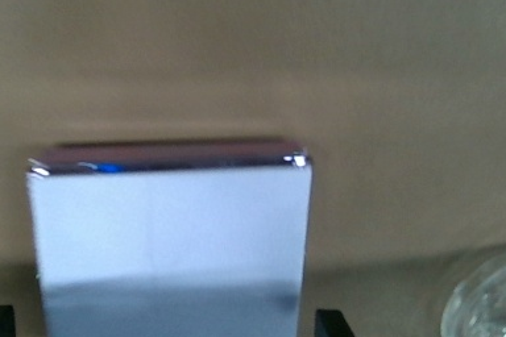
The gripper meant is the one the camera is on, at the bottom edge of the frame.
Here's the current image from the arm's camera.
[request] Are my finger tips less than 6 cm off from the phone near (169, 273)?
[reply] Yes
